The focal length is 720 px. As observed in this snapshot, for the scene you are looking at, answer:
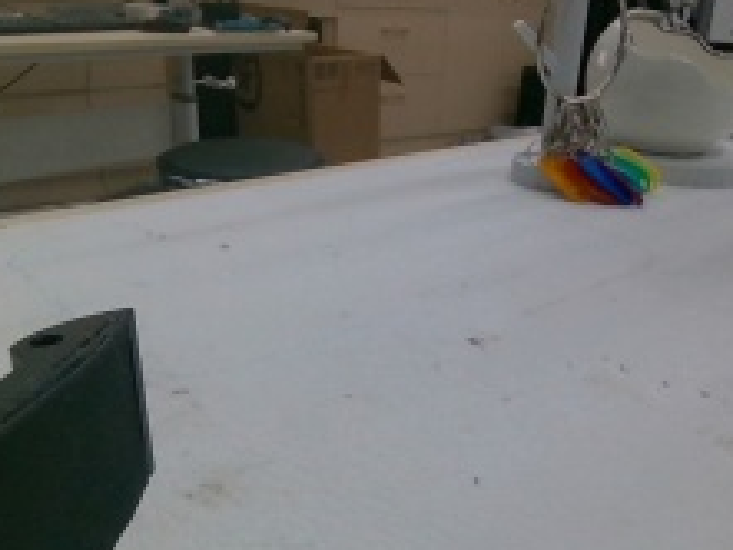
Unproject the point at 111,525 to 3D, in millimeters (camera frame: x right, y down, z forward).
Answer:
(-29, 28, 83)

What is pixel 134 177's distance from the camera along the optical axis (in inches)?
84.78

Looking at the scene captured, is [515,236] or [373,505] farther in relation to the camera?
[515,236]

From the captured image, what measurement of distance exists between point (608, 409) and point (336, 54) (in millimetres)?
2116

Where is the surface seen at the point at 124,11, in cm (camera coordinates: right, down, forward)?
(-53.8, -58.9, 167.2)

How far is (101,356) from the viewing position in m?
0.084

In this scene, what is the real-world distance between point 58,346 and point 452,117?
127.08 inches

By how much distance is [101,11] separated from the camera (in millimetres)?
1653

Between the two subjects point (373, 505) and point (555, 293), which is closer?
point (373, 505)

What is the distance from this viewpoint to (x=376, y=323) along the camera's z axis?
0.306 meters

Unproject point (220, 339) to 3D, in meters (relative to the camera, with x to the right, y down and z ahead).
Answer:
(-0.057, 0.026, 0.288)

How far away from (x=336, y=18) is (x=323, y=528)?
268.8 centimetres

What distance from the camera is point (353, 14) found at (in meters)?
2.719

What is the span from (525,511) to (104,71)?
6.737 ft

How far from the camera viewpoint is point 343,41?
2734 millimetres

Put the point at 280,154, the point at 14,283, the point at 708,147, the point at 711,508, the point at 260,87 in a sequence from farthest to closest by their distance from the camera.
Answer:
the point at 260,87, the point at 280,154, the point at 708,147, the point at 14,283, the point at 711,508

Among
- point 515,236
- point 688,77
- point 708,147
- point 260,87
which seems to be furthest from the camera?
point 260,87

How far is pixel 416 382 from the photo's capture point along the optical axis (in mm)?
260

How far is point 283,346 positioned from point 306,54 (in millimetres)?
1980

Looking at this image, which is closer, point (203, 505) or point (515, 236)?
point (203, 505)

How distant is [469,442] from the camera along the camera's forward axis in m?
0.227

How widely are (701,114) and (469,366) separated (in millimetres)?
379

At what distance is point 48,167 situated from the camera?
6.549 ft
